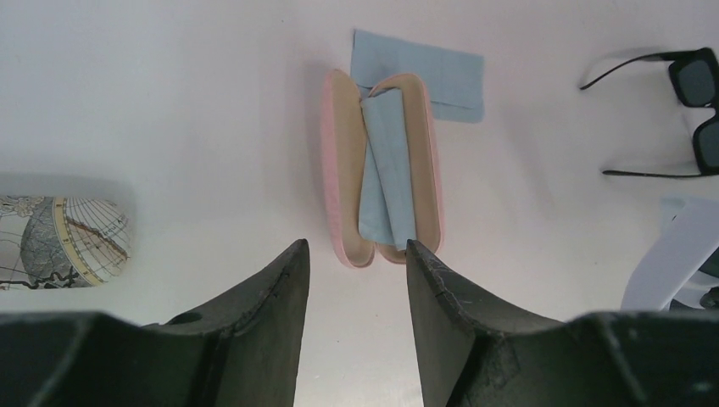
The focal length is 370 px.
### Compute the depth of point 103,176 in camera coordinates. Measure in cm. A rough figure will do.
27 centimetres

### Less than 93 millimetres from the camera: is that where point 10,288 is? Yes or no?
no

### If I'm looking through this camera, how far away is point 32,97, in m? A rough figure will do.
0.27 metres

